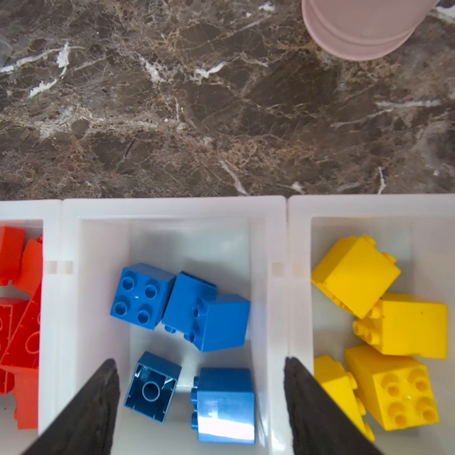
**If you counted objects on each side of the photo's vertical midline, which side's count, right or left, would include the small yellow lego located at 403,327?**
right

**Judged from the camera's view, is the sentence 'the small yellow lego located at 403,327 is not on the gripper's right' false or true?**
false

